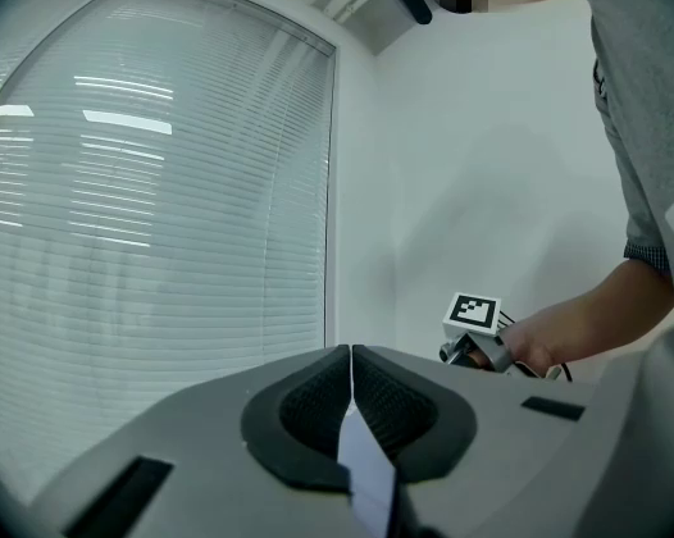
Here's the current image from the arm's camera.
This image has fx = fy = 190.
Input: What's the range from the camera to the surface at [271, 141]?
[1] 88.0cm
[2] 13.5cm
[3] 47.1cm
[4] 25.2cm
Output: [3]
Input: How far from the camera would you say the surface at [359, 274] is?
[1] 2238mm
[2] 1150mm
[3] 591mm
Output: [3]
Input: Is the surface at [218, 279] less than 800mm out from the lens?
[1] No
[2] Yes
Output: [2]
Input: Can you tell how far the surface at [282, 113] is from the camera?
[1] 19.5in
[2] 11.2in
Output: [1]
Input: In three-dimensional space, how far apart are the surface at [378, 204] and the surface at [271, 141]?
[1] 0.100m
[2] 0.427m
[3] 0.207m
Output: [2]
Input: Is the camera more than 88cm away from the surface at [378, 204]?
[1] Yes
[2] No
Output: [2]
